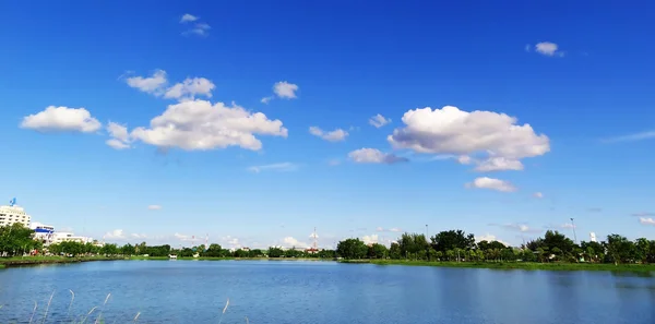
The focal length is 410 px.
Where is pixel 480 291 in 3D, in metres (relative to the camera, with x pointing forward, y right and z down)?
(50.84, 19.16, 16.23)

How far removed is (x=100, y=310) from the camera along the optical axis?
33688mm

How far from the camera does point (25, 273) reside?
69.9 metres

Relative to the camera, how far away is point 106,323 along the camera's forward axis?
92.3 feet

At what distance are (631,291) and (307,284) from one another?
42864 mm

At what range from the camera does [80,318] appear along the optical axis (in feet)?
96.9

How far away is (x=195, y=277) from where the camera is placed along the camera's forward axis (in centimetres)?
7775

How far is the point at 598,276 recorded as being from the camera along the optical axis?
75812 millimetres

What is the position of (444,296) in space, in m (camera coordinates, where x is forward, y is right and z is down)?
(46.75, 13.48, 15.43)

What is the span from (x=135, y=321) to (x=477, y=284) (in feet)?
162

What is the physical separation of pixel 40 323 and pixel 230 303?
16376 millimetres

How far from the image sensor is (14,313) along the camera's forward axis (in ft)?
101

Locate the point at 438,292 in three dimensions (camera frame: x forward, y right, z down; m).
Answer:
(50.28, 13.69, 16.19)

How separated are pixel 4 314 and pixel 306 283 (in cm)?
4281

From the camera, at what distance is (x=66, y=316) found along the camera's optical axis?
29969 mm

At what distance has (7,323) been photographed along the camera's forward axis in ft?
88.1
